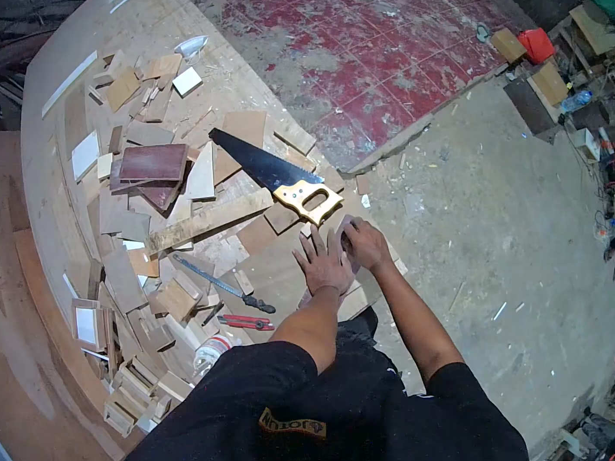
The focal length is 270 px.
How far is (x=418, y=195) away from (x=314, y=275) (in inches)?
40.13

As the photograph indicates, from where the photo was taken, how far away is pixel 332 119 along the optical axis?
1314mm

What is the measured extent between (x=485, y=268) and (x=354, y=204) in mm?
1272

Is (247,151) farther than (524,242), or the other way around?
(524,242)

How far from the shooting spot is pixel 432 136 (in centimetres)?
141.8

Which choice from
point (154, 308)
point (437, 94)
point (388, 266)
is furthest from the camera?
point (437, 94)

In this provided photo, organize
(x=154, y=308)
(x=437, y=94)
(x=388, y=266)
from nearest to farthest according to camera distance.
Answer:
(x=388, y=266) < (x=154, y=308) < (x=437, y=94)

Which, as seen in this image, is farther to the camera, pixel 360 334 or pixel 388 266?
pixel 360 334

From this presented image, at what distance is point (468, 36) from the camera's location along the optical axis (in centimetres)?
128.9

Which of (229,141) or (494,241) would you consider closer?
(229,141)

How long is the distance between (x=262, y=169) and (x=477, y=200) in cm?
136.7

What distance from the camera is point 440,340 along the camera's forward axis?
0.405 metres

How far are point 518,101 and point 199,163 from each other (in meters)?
2.118

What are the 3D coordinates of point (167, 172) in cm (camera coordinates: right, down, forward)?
(-37.2, -15.1, 62.0)

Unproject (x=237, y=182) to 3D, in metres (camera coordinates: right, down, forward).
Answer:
(-0.192, -0.128, 0.699)

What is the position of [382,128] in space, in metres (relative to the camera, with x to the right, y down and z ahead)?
(0.387, -0.537, 1.285)

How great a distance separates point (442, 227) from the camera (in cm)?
140.7

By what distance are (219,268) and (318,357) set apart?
45.3 cm

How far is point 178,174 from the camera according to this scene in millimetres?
615

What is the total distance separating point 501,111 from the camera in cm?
142.3

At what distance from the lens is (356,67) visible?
131.8 cm

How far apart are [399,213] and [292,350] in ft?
4.151

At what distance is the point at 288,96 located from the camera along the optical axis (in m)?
1.340
